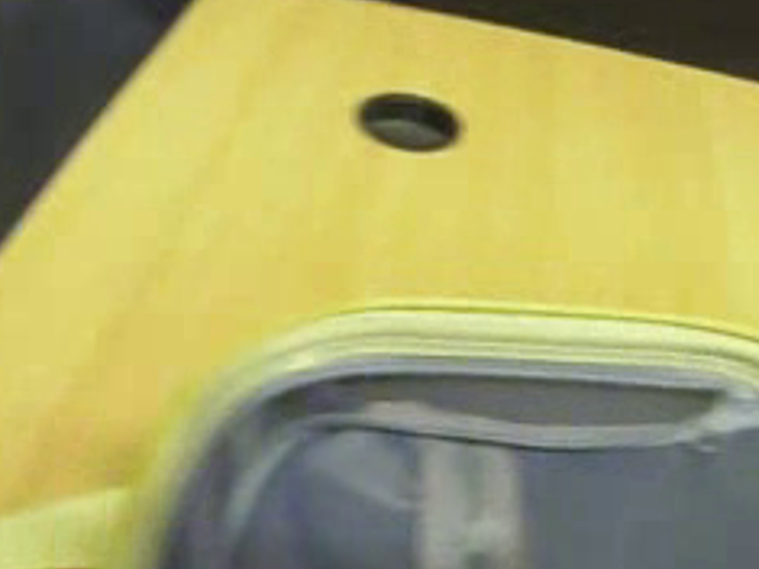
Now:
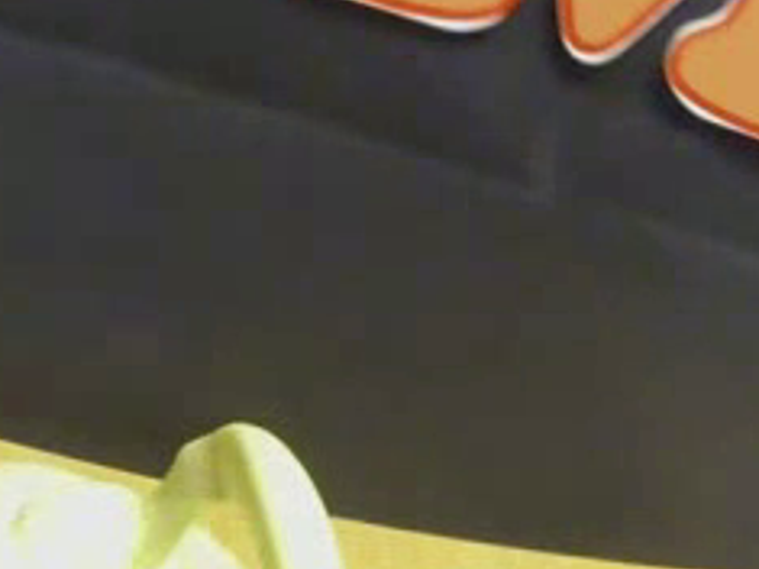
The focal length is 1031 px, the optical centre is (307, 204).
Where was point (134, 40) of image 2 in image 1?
out of view
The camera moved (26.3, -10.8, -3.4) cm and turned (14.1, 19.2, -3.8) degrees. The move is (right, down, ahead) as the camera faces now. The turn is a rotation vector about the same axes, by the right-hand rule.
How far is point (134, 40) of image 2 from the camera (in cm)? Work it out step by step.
In image 1: out of view, so can't triangulate
Estimated depth: about 54.3 cm
